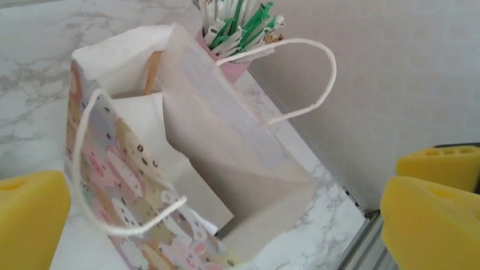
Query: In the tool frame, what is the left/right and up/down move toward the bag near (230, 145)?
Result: right: 0.3 centimetres / down: 15.4 centimetres
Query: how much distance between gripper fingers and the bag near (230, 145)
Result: roughly 26.2 centimetres
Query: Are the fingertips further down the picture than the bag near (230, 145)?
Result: yes
